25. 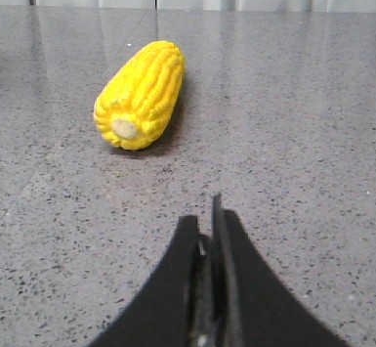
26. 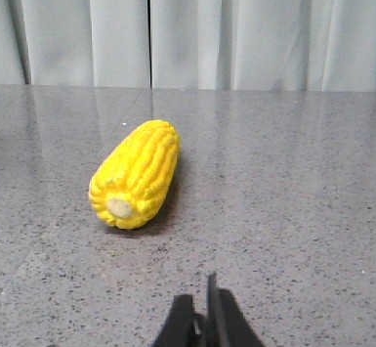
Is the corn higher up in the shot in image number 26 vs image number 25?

no

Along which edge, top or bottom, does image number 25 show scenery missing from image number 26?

bottom

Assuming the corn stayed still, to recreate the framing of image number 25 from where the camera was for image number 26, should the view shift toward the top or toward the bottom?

toward the bottom

